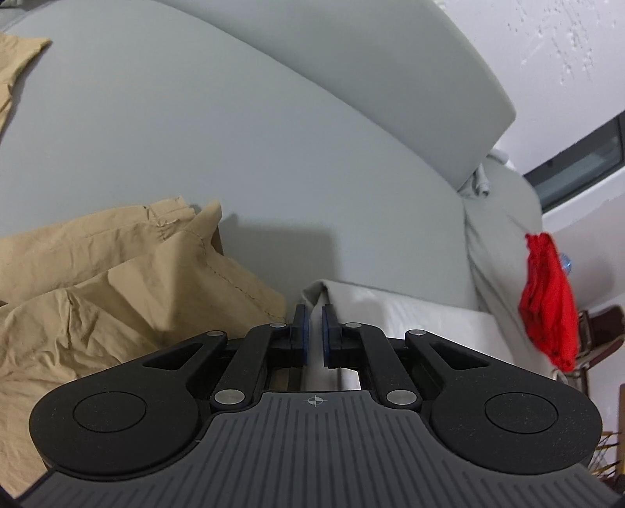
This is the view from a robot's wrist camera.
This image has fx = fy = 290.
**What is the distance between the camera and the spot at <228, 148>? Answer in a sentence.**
The spot at <228, 148> lies at roughly 8.8 in from the camera.

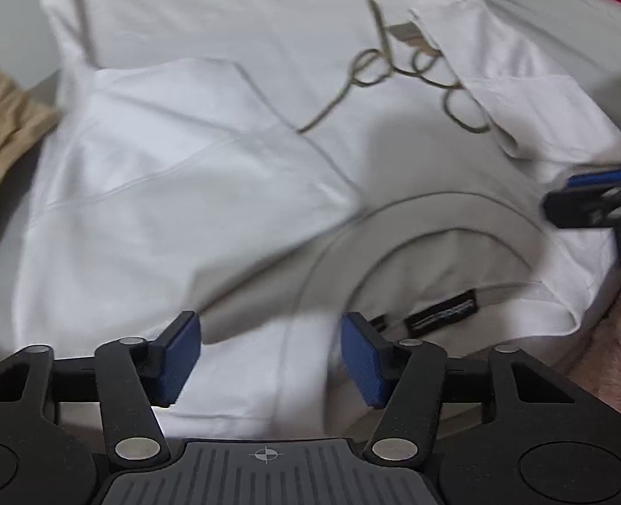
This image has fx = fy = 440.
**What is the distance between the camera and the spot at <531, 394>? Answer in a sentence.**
The spot at <531, 394> lies at roughly 3.4 in from the camera.

